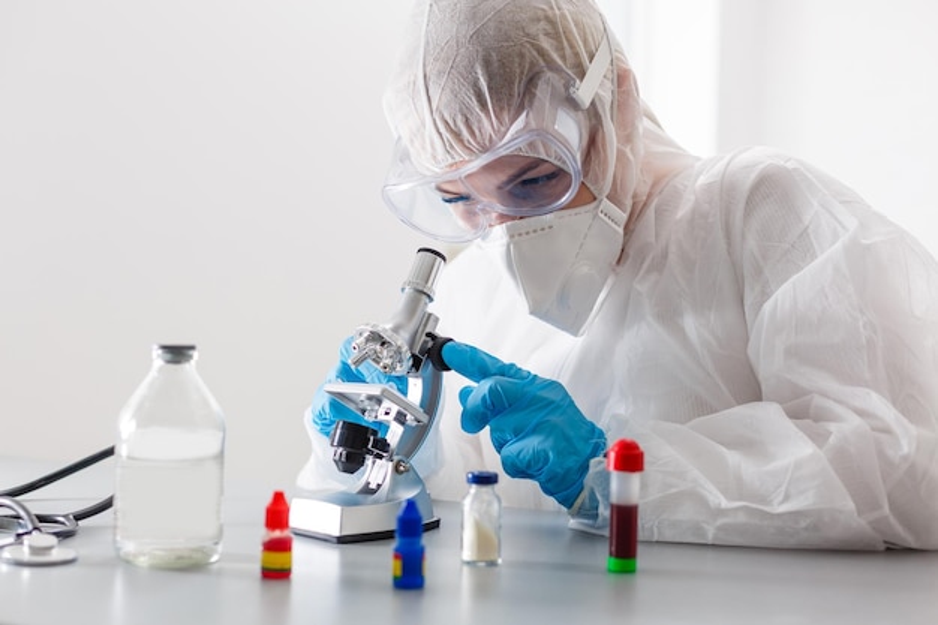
The z-distance from the camera to the vial with red cap located at 624,504 is 4 ft.
